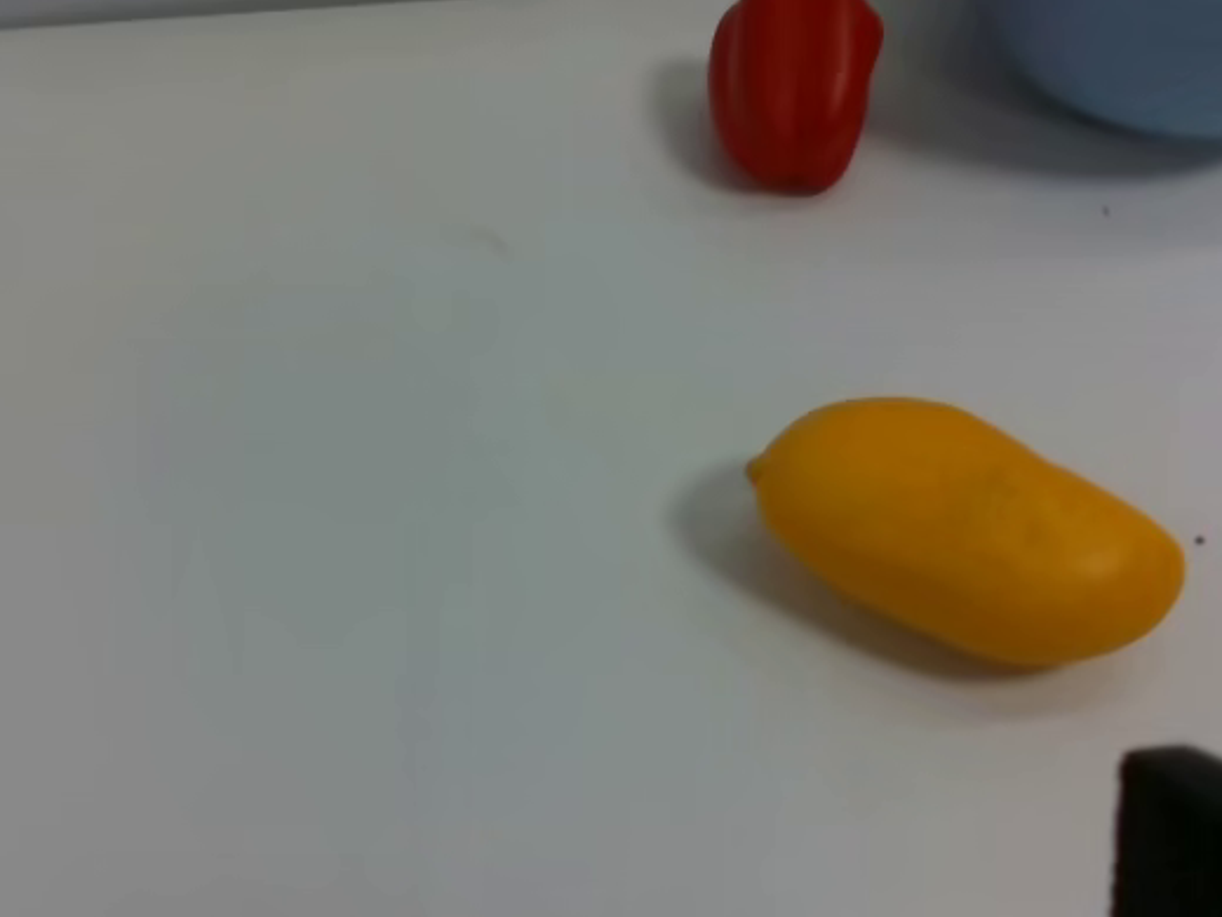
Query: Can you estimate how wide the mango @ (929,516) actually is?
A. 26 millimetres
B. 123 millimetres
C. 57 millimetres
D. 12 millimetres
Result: C. 57 millimetres
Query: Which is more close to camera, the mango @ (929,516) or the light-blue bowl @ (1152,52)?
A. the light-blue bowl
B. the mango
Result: B. the mango
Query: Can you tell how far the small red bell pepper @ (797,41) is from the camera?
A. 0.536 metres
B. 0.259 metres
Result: A. 0.536 metres
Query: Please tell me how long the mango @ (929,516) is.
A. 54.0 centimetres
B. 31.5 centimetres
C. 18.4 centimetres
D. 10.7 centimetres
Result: D. 10.7 centimetres
